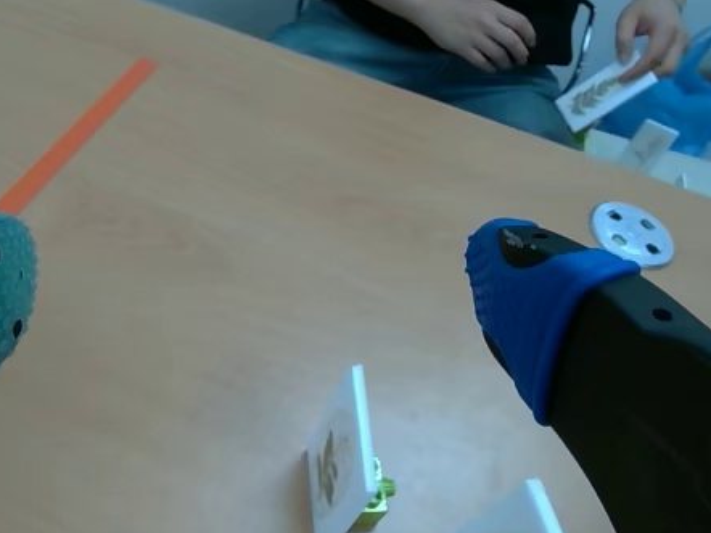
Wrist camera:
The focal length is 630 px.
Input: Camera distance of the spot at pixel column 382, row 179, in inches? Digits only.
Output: 22.0
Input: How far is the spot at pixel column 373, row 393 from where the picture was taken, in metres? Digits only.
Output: 0.425
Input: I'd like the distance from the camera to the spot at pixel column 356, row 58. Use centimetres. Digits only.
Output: 93.8
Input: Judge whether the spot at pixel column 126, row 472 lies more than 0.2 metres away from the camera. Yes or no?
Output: Yes.
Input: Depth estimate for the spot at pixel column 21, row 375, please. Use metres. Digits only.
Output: 0.370
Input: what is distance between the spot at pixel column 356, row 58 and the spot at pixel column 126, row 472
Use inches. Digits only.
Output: 29.1
